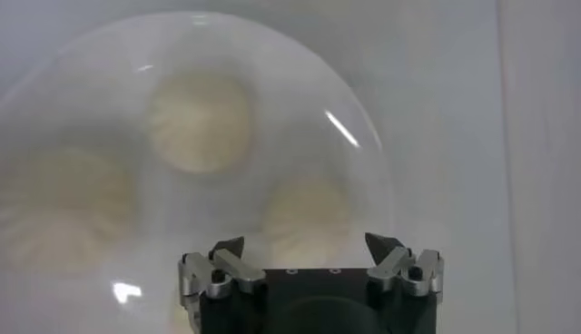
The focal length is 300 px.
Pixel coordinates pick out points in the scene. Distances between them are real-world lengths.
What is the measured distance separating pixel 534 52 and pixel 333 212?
31.6 centimetres

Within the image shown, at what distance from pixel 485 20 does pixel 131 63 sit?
1.308ft

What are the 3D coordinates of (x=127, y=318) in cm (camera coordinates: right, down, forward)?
(-12.5, 11.0, 22.3)

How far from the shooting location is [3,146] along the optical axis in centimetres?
20.5

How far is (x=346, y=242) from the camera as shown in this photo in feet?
0.925

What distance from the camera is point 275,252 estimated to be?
261 millimetres

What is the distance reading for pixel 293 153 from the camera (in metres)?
0.271

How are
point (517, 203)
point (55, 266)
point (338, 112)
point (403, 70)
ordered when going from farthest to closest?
point (517, 203)
point (403, 70)
point (338, 112)
point (55, 266)

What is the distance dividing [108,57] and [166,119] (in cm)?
5.6

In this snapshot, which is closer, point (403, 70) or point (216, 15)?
point (216, 15)

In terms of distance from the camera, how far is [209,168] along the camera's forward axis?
9.71 inches

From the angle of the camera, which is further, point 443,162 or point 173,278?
point 443,162

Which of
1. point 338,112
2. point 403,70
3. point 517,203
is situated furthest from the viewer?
point 517,203

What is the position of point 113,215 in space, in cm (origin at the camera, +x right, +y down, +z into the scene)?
(-13.4, 3.2, 22.3)

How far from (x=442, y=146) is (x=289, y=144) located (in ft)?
0.597

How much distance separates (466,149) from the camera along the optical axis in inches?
13.53

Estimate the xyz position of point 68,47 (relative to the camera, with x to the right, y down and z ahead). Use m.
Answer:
(-0.169, -0.094, 0.223)

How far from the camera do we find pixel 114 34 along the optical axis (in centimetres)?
21.0

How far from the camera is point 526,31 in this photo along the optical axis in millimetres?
358

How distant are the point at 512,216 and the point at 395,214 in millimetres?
177

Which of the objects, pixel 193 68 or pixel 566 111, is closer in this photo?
pixel 193 68

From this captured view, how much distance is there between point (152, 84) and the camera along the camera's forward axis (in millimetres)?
225

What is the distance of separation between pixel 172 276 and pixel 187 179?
77mm
